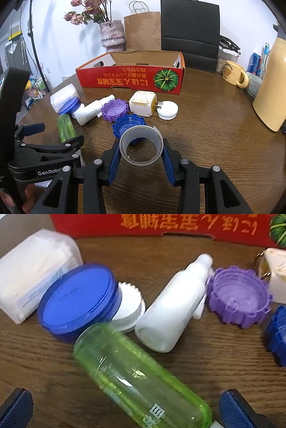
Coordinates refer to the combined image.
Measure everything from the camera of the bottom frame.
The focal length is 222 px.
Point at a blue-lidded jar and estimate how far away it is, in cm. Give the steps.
Pixel: (78, 303)
Edges: (40, 325), (116, 280)
Span in pixels = sqrt((116 - 40)^2 + (325 - 280)^2) = 88 px
True span: about 6.3 cm
Distance = focal length * true span / span in pixels = 222 * 6.3 / 88 = 15.9 cm
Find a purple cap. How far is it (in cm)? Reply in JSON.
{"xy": [238, 298], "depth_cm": 15.3}
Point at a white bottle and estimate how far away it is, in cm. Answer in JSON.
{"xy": [173, 309], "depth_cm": 13.6}
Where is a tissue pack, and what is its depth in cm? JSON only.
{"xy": [29, 277], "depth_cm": 16.5}
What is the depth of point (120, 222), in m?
0.227
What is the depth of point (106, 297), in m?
0.146
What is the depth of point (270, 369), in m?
0.128
